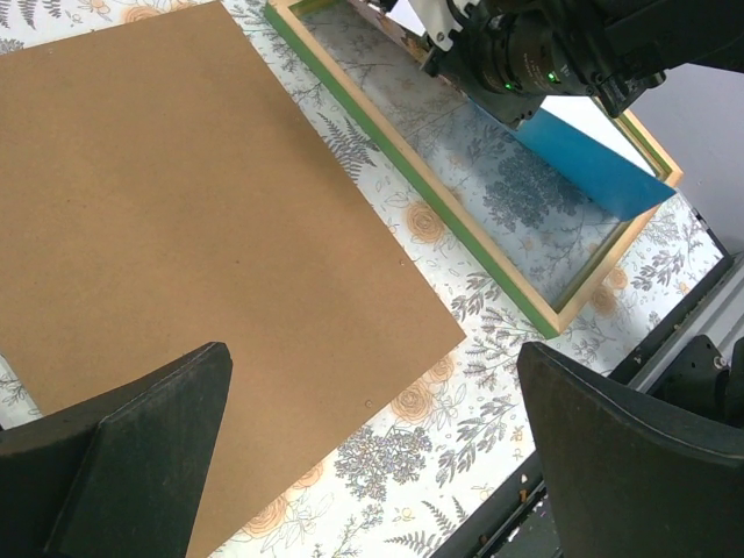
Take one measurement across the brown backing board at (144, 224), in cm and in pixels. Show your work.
Physical size ≈ 40.5 cm
Edges: (18, 53), (318, 460)
Size in pixels = √((318 - 18)² + (460 - 53)²) = 506 px
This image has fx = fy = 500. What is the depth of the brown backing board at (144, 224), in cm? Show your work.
Depth = focal length · physical size / size in pixels = 500 · 40.5 / 506 = 40.0 cm
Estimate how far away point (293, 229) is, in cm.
43.8
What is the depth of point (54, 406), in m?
0.332
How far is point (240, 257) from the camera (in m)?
0.413
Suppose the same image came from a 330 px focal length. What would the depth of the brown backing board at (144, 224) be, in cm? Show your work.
Depth = focal length · physical size / size in pixels = 330 · 40.5 / 506 = 26.4 cm
